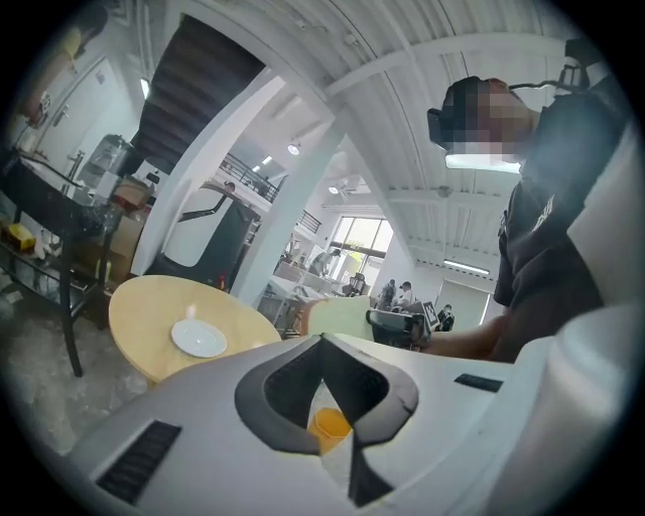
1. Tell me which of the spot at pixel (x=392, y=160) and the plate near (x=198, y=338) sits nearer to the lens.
plate near (x=198, y=338)
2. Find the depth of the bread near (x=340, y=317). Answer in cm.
20.4
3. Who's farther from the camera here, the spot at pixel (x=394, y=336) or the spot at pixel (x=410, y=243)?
spot at pixel (x=410, y=243)
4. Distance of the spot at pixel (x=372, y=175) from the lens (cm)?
188.0
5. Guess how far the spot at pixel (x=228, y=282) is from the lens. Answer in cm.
131.0
